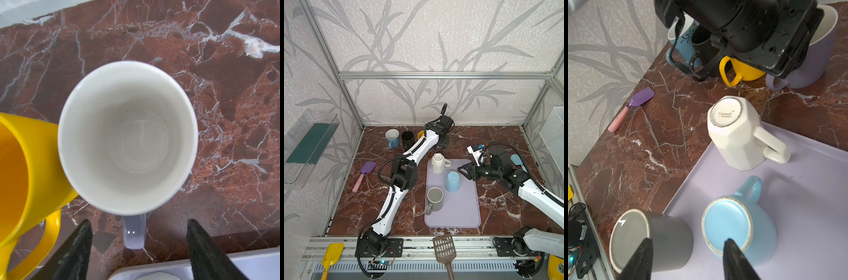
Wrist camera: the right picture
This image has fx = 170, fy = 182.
1. How far are the fingers' ends from the lilac tray at (839,206) (cm)?
23.8 cm
